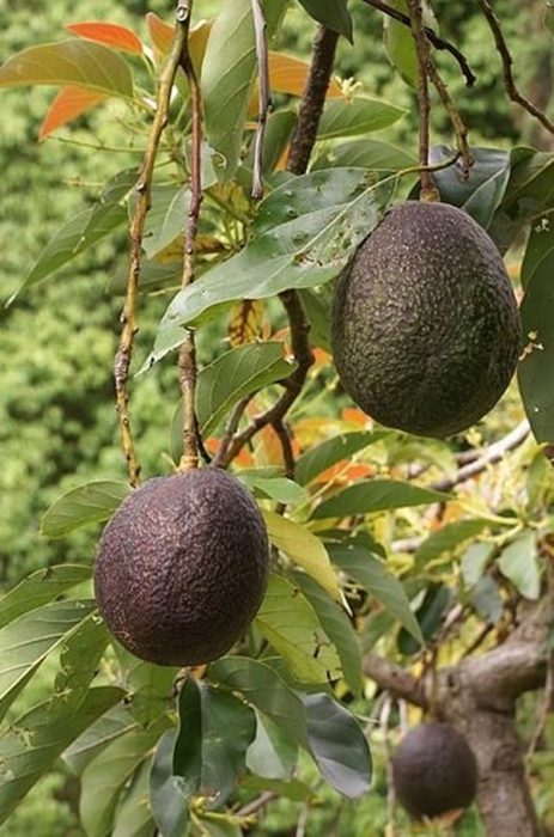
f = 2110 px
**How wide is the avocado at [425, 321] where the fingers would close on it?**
8.4 centimetres

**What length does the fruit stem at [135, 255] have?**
20.9 centimetres

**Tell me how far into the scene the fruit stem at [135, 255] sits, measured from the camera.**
94.7 centimetres

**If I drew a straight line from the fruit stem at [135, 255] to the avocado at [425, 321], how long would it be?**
13.3 centimetres

